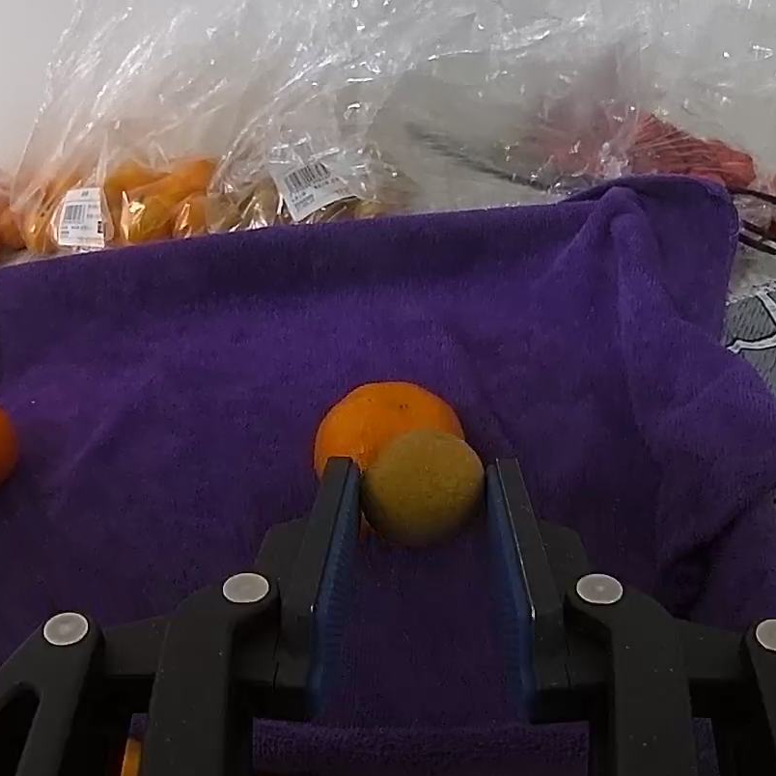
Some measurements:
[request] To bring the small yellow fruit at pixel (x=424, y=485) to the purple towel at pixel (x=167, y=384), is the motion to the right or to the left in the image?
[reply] left
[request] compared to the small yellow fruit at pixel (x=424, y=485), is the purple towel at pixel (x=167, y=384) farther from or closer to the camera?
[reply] farther
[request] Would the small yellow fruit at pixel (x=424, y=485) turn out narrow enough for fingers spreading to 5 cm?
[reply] yes
